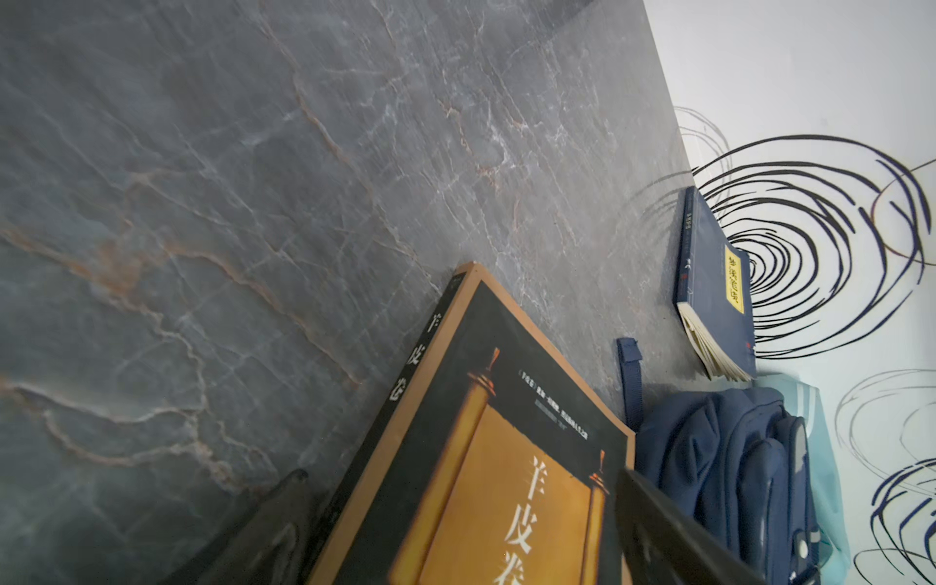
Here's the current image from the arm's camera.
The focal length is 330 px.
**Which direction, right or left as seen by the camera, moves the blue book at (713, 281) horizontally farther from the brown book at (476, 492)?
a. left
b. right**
b

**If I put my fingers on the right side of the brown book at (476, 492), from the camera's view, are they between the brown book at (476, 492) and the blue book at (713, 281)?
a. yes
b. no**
a

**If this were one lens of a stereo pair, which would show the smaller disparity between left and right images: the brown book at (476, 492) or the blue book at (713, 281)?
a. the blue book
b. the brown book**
a

